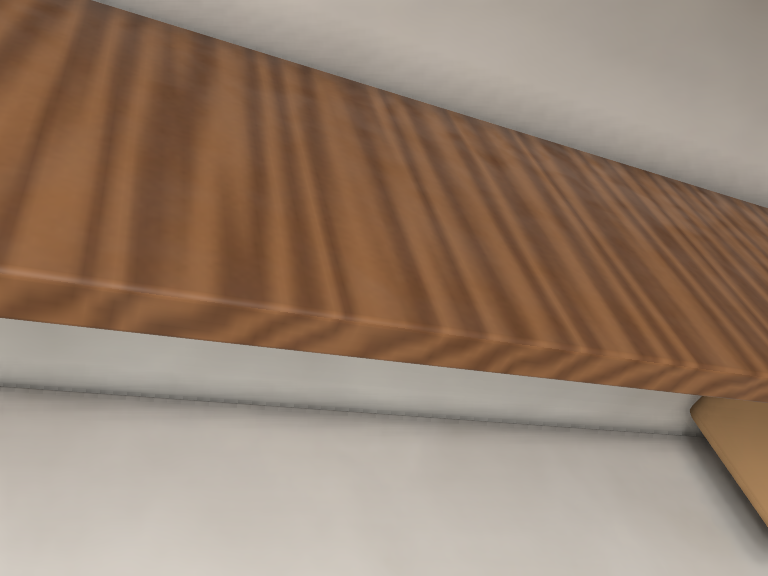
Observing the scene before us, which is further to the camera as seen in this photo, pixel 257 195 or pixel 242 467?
pixel 242 467

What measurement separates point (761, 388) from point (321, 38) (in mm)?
416

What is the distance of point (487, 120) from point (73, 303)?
0.439 metres

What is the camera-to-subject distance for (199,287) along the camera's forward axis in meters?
0.283

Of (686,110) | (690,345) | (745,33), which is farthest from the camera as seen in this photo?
(686,110)

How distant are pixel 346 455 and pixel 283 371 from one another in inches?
5.19

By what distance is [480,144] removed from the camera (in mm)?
551

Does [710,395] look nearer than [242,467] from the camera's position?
Yes

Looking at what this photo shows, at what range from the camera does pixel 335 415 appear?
84.3 centimetres

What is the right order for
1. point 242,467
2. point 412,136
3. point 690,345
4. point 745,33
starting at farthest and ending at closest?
point 242,467
point 745,33
point 412,136
point 690,345

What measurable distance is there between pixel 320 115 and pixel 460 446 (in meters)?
0.564

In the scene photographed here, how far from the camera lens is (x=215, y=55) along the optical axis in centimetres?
47.2

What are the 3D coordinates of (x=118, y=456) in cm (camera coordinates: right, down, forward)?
(-27.8, 17.7, 68.1)

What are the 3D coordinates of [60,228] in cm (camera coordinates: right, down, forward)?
(-13.7, -2.5, 27.6)

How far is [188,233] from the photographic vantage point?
1.008ft

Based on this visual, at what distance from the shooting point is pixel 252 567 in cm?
64.9

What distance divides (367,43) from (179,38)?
149 millimetres

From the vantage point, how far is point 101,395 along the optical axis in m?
0.727

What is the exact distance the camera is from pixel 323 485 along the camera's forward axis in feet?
2.476

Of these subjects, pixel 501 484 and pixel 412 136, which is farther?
pixel 501 484

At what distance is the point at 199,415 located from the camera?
75.9cm

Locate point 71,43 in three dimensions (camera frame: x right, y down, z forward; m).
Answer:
(-0.193, -0.151, 0.401)

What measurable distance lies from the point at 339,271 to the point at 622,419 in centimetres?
84.6
